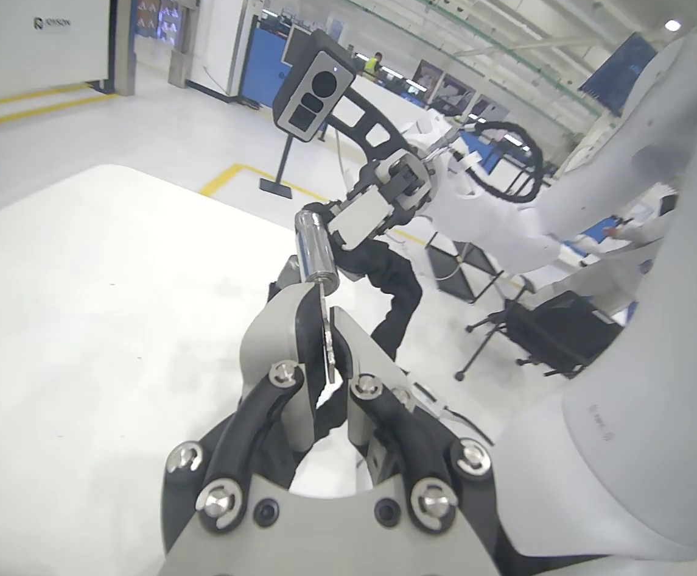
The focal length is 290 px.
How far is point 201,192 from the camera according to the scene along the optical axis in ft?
6.878

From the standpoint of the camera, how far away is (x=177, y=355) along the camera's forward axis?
34.3cm

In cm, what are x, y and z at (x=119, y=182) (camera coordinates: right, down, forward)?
(-46.7, -21.8, 55.9)

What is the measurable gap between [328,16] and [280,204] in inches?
152.11

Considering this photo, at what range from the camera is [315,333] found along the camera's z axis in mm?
113

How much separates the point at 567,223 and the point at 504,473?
365 mm

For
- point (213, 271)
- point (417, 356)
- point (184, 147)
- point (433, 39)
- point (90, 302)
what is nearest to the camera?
point (90, 302)

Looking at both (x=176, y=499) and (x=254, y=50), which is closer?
(x=176, y=499)

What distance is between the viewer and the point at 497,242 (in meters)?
0.409

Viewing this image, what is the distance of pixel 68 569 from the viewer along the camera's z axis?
168 millimetres

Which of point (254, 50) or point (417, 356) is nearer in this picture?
point (417, 356)

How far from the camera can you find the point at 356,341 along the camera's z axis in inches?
4.19

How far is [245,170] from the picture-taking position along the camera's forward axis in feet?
8.891

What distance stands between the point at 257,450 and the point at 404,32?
6.062m

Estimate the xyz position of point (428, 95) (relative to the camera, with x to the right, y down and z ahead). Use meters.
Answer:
(1.294, -3.105, 4.856)

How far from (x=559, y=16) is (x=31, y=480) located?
19.602 feet

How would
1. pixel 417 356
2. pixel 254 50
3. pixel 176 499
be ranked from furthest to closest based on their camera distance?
pixel 254 50
pixel 417 356
pixel 176 499

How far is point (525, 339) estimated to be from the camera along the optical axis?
1.674 m

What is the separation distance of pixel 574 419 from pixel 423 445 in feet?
1.200

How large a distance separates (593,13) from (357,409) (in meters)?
5.365

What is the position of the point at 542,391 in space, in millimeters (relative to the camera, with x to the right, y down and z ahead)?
(1338, 707, 2007)

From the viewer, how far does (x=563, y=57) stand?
426.1cm
